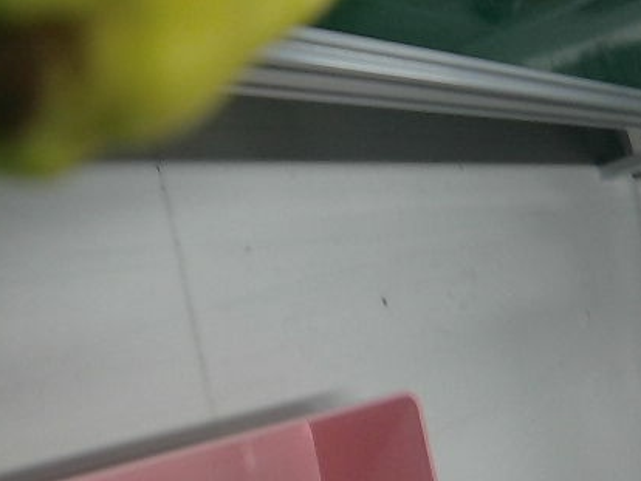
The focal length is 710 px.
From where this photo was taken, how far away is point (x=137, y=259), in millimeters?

480 millimeters

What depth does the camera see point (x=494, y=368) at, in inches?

30.2 inches

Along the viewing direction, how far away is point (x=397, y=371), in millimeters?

653 millimeters

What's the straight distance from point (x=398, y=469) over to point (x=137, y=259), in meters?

0.230 meters

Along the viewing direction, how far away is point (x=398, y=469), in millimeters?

495 millimeters

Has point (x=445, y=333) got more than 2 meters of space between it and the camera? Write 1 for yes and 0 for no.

0

